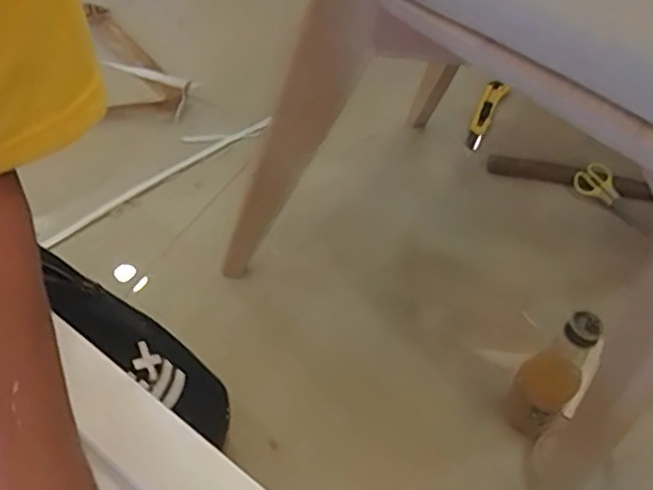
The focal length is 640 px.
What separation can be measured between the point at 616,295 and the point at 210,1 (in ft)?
4.791

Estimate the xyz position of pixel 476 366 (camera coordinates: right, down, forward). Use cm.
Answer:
(17.3, 13.9, 74.0)

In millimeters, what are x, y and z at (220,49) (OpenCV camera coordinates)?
(-307, -566, 1854)

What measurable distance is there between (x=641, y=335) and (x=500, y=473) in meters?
0.267

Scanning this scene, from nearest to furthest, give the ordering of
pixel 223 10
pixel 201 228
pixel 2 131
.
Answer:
pixel 2 131, pixel 201 228, pixel 223 10

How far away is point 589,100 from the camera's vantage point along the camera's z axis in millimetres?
380

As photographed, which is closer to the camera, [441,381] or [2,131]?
[2,131]

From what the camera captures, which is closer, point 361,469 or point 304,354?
point 361,469

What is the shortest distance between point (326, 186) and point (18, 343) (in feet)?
1.998

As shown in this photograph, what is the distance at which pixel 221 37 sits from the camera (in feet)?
6.025

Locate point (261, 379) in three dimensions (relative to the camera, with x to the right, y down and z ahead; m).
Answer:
(-0.074, 0.153, 0.730)

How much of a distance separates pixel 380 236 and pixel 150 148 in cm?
35.7

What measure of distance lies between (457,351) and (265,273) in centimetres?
25.7

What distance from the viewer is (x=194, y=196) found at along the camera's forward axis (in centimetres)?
88.2

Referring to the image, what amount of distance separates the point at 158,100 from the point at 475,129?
19.22 inches

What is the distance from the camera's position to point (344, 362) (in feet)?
2.442

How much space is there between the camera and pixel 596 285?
82.2 cm

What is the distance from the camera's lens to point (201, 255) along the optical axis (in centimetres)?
81.7

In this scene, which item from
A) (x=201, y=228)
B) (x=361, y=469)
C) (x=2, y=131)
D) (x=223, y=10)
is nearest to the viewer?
(x=2, y=131)

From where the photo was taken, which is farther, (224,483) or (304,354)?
(304,354)

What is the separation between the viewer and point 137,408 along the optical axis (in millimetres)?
408

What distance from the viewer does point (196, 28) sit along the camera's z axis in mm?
1886

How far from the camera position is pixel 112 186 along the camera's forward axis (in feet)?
2.978
